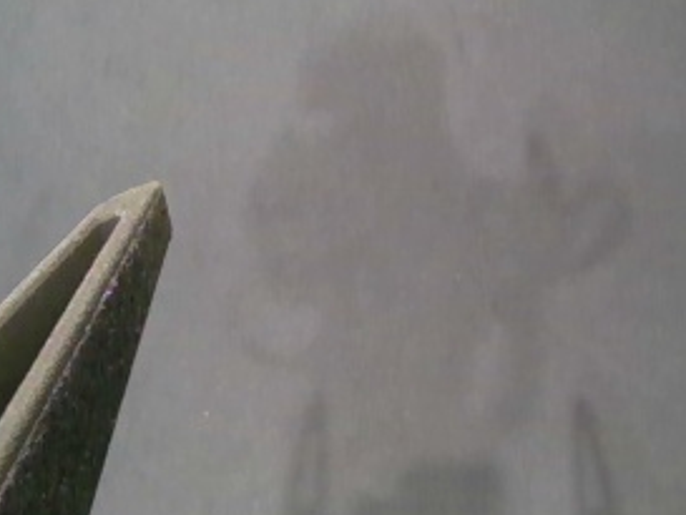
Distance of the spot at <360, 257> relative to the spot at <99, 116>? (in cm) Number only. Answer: 13.2
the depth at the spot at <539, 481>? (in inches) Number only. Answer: 12.4
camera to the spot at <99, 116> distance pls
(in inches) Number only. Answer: 14.4
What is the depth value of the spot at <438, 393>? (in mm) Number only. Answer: 327
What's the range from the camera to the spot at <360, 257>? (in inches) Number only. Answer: 13.5
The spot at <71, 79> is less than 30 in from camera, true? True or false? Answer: true
